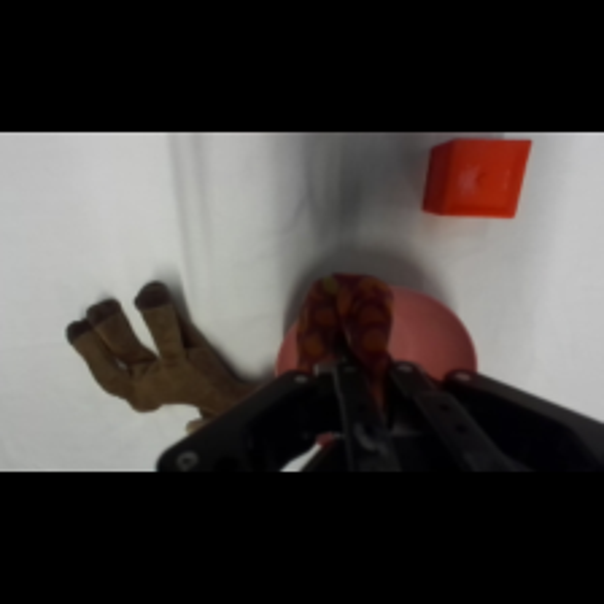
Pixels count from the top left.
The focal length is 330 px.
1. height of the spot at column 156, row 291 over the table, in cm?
3.4
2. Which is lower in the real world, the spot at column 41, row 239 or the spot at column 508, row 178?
spot at column 41, row 239
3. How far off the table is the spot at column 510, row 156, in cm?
5.1
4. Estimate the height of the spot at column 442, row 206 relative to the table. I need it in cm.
5.0
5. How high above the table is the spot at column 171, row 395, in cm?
5.3
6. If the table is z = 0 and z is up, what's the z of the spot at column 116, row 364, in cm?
3.2
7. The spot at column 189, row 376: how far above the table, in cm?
5.0
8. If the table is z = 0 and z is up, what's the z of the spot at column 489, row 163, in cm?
5.1
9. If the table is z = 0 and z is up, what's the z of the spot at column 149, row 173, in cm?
0.0
